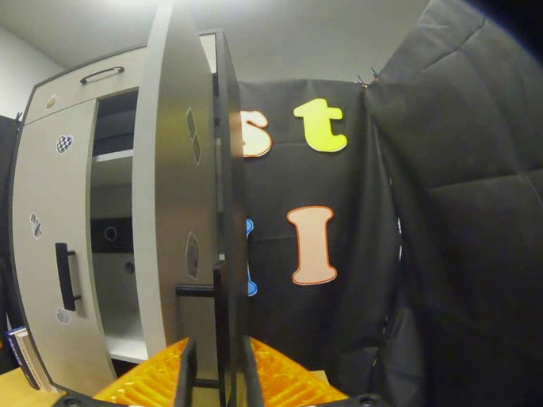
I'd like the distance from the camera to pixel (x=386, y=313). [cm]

77.2 cm.

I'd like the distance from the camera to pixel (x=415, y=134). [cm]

69.6 cm.

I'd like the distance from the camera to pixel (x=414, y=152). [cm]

71.3 cm.

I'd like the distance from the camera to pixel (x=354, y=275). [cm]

80.5 cm.

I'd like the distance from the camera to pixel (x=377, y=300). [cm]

77.8 cm.

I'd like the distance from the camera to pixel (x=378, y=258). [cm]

78.6 cm.

